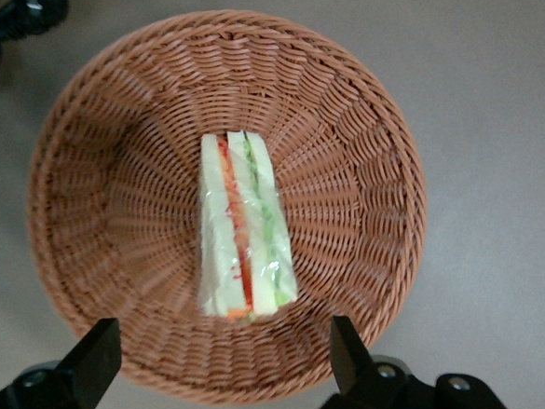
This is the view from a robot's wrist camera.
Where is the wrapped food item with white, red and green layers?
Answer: The wrapped food item is in the woven basket.
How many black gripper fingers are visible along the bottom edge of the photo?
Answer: Two gripper fingers
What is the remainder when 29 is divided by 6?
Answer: The remainder is 5.
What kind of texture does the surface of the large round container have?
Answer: It has a woven wicker texture.
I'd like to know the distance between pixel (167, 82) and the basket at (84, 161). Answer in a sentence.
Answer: In the real scene, pixel (167, 82) and the basket at (84, 161) are separated by 9.0 centimeters, point to point.
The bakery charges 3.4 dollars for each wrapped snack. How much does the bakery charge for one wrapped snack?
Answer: The bakery charges 3.4 dollars for one wrapped snack.
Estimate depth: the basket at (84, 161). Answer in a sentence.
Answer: The camera is separated from the basket at (84, 161) by 28.3 centimeters.
